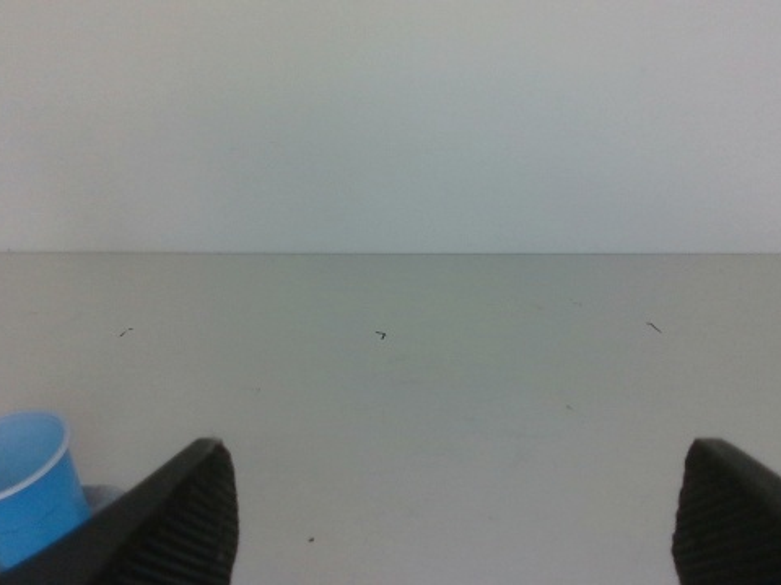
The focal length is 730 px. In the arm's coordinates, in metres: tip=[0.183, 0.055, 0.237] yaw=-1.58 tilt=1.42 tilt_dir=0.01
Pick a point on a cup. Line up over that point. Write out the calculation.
Cup: at (18, 460)
Spot straight below the gripper: below the picture
Gap right in the picture: about -0.249 m
Gap up in the picture: about 0.221 m
Picture right, in the arm's axes = (cos(yaw), sin(yaw)) = (cos(-1.58), sin(-1.58)) = (-0.009, -1.000)
Picture up, in the arm's axes = (-sin(yaw), cos(yaw)) = (1.000, -0.009)
Move = gap right * picture right + gap up * picture up = -0.249 * (-0.009, -1.000) + 0.221 * (1.000, -0.009) = (0.223, 0.247) m
Goal = tip + move = (0.183, 0.055) + (0.223, 0.247) = (0.406, 0.302) m
Length of the move = sqrt(0.223^2 + 0.247^2) = 0.333 m
Already lined up (within 0.02 m)? 0.333 >= 0.02, so no
